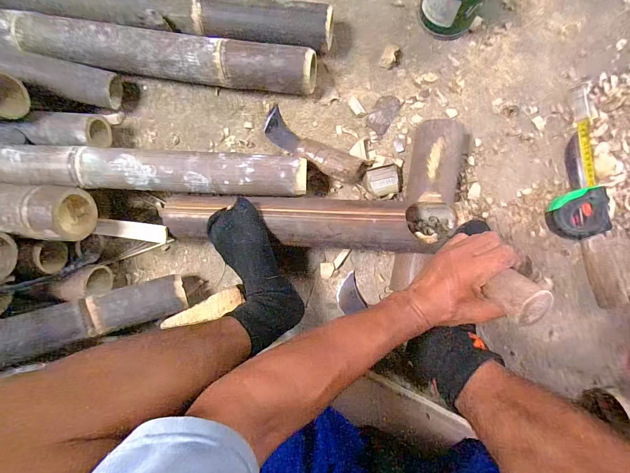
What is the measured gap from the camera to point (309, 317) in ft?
1.879

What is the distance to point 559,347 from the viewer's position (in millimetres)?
541

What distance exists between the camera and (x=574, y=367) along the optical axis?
537mm

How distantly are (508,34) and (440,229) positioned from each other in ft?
1.187

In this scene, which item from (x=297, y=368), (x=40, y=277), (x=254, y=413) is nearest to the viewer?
(x=254, y=413)

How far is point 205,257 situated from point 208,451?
1.394 feet

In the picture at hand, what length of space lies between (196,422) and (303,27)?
21.83 inches

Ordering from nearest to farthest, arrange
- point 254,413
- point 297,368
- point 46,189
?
point 254,413 → point 297,368 → point 46,189

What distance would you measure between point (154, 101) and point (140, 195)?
7.04 inches

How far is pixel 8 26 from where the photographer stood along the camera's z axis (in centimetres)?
51.7

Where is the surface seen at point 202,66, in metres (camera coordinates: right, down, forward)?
(-0.186, -0.281, 0.519)

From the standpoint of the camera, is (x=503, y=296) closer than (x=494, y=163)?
Yes

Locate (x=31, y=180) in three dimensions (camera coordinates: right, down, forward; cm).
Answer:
(-42.5, -8.4, 46.9)

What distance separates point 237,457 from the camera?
0.212 meters

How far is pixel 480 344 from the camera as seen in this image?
370 mm

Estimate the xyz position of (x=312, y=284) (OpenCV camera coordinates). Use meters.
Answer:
(-0.004, 0.089, 0.579)

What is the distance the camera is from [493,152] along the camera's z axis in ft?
1.807

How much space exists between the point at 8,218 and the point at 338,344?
50.1cm

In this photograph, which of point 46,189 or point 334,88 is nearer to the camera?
point 46,189

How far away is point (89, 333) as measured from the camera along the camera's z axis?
0.483m

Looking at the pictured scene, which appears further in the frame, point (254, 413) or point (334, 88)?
point (334, 88)

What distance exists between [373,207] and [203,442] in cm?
35.2

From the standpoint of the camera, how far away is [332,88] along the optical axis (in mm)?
563
